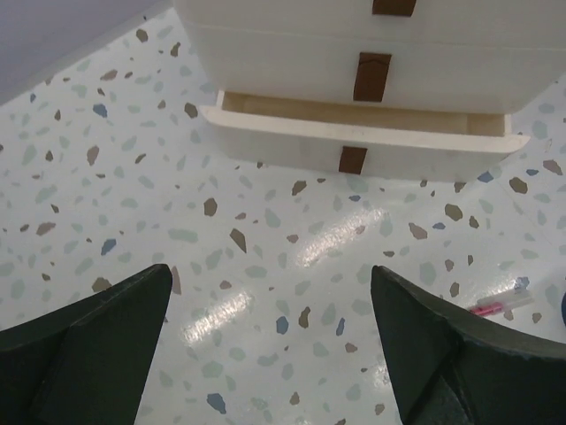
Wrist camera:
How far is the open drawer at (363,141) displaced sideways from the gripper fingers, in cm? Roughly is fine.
7 centimetres right or so.
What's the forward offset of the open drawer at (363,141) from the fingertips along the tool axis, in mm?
That'd be 147 millimetres.
